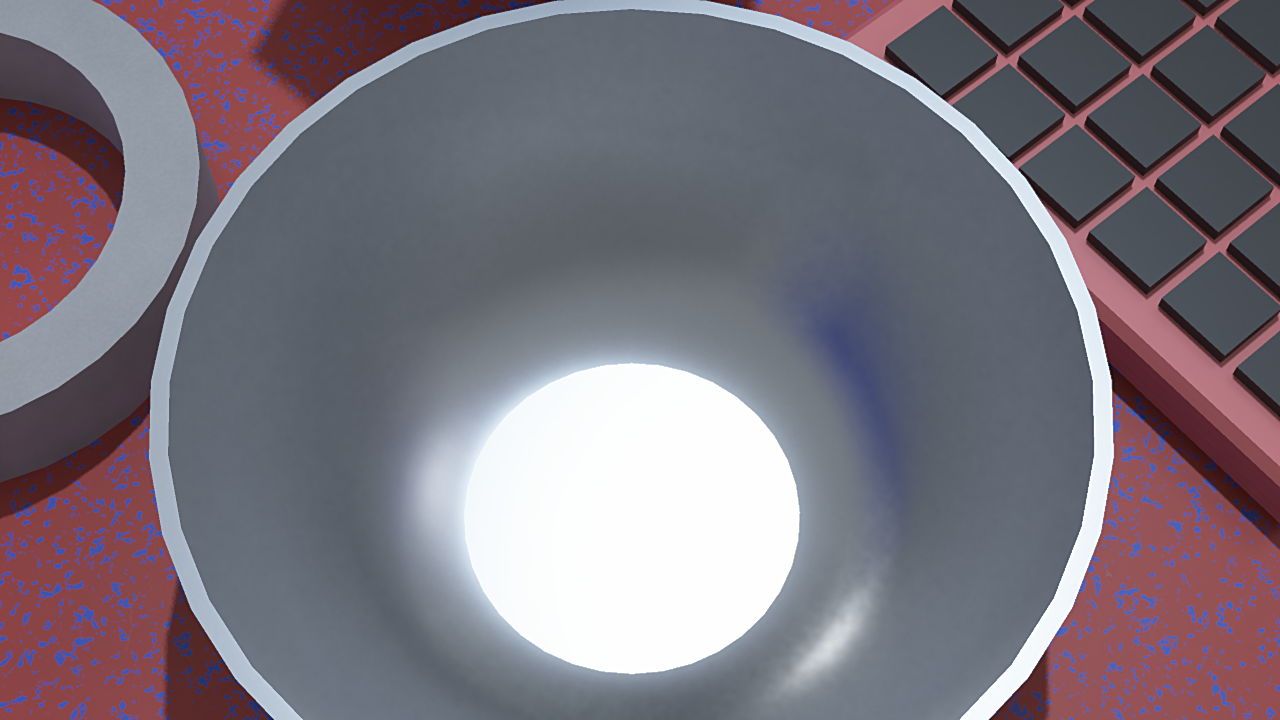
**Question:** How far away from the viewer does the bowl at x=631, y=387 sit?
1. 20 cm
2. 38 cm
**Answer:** 2.

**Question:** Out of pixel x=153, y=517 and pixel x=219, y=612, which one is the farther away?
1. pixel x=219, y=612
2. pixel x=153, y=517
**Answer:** 2.

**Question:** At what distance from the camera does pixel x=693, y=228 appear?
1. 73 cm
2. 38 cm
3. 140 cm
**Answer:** 2.

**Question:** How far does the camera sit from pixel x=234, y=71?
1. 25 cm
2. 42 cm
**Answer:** 2.

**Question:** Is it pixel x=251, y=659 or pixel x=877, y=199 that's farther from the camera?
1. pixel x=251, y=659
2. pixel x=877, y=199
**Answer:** 2.

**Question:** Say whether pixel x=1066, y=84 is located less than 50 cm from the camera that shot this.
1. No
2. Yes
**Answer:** 2.

